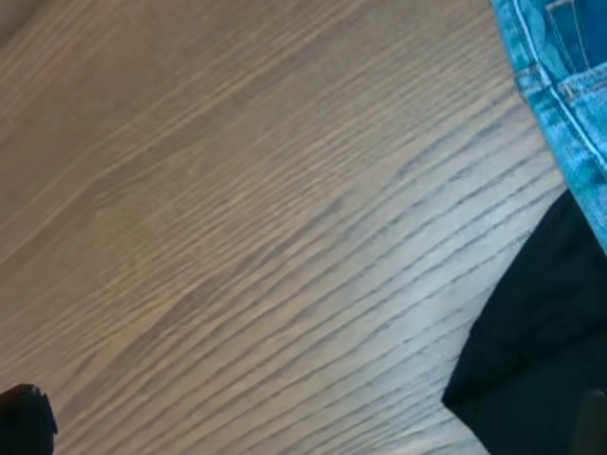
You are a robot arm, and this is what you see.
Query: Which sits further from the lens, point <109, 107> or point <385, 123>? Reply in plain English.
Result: Point <109, 107> is the more distant one.
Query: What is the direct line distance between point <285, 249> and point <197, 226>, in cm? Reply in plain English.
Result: Straight line: 6.1 centimetres.
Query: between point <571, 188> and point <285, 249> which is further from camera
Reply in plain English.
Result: Point <285, 249>, by depth.
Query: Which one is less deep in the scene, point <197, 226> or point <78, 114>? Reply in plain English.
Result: Point <197, 226>.
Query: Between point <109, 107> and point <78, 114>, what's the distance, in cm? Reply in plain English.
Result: They're about 2.9 centimetres apart.
